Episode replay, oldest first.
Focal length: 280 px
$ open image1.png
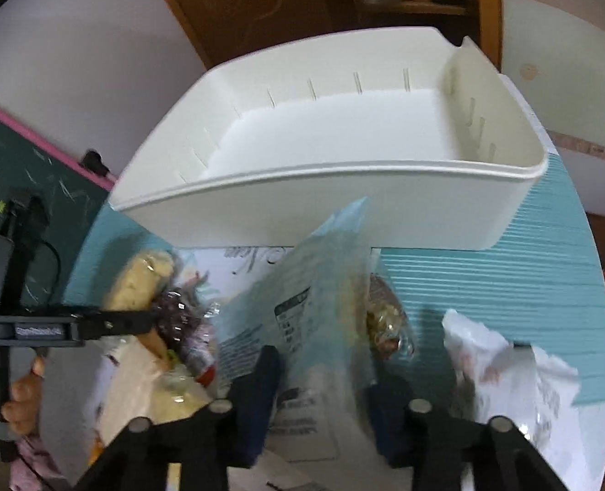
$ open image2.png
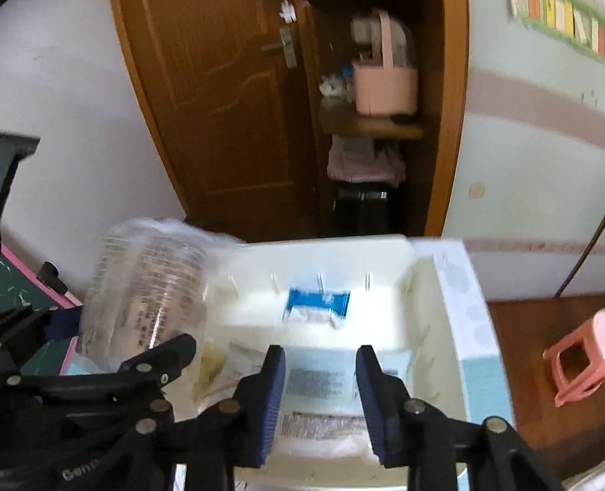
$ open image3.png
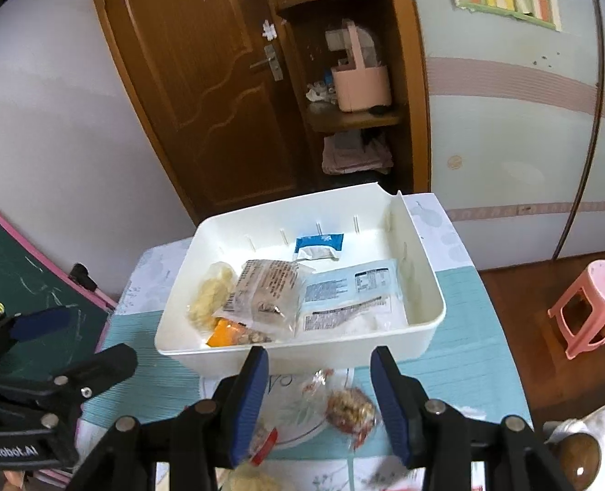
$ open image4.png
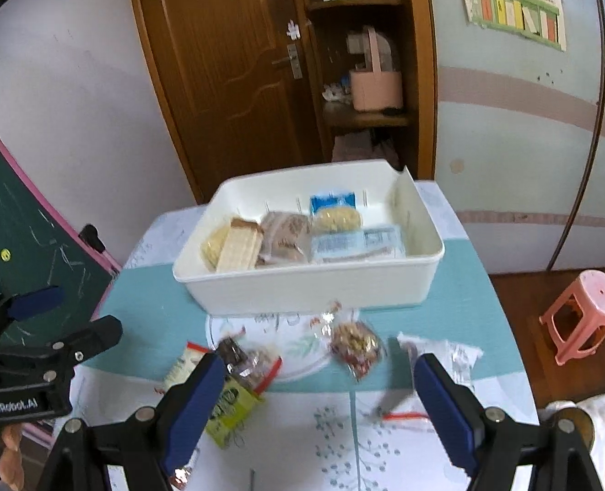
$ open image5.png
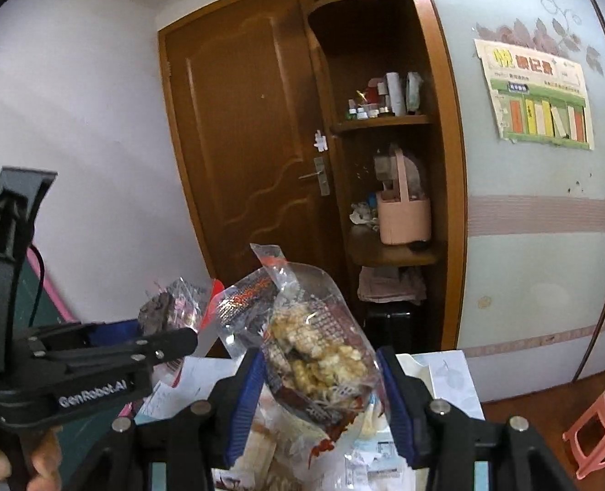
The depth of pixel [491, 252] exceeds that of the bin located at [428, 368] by 33.1 cm.
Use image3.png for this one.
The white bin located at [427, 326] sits 21.3 cm from the camera.
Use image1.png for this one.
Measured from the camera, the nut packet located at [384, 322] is 13.7 cm away.
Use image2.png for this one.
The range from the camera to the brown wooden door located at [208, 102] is 116.7 cm.
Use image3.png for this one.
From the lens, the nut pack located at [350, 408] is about 22.9 cm away.
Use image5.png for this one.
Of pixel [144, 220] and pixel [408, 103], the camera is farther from pixel [144, 220].
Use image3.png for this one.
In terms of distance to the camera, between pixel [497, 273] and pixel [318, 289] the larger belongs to pixel [497, 273].
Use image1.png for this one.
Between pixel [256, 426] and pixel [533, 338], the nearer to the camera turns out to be pixel [256, 426].
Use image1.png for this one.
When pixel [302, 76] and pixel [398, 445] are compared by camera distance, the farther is pixel [302, 76].
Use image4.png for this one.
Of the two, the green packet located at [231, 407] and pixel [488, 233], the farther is pixel [488, 233].
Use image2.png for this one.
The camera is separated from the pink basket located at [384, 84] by 64.0 cm.
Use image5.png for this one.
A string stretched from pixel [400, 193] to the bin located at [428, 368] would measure 60.3 cm.
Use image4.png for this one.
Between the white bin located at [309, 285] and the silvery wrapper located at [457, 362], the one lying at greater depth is the white bin.
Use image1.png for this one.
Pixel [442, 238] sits 16.0 cm from the camera.
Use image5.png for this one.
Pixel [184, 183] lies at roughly 148.9 cm from the camera.
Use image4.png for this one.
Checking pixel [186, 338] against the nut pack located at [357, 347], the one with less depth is the nut pack located at [357, 347].
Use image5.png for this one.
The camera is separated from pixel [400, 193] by 82.8 cm.
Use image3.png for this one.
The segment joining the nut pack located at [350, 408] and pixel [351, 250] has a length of 24.6 cm.
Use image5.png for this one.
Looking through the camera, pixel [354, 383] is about 9.0 cm away.
